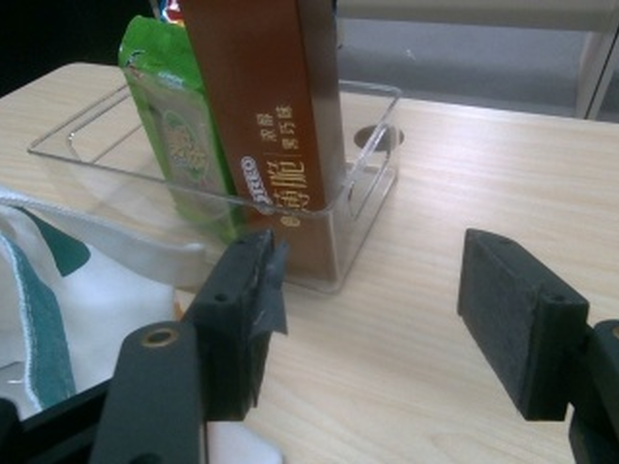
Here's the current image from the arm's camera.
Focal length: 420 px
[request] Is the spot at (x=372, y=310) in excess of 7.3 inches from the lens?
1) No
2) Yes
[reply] 2
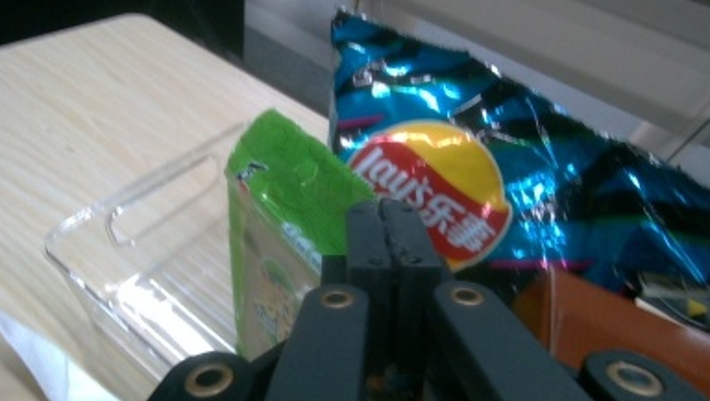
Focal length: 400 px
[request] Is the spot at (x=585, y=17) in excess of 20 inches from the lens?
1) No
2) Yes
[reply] 2
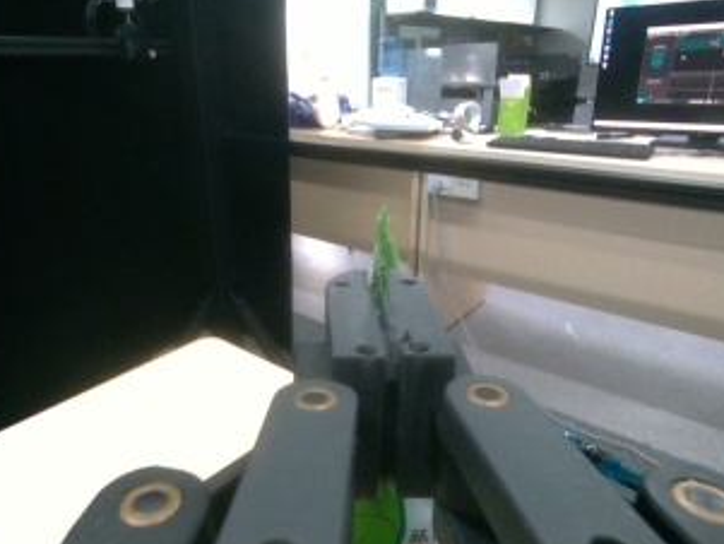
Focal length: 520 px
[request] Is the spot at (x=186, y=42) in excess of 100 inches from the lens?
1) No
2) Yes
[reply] 1
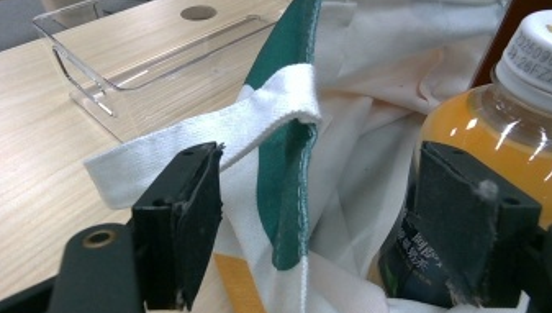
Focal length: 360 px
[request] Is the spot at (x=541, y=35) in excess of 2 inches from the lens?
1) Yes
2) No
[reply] 1
